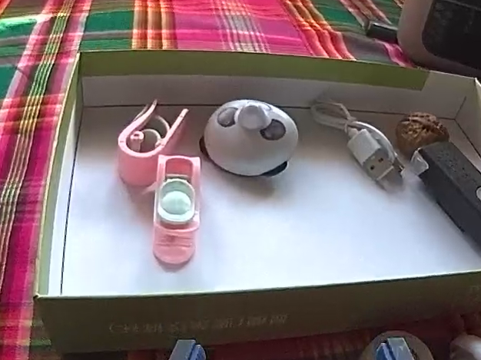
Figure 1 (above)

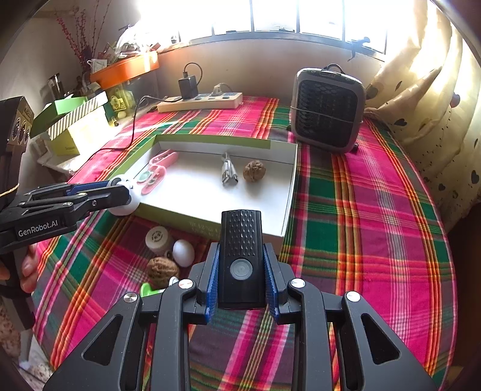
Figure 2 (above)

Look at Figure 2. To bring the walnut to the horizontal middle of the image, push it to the right.
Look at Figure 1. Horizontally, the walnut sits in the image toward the right.
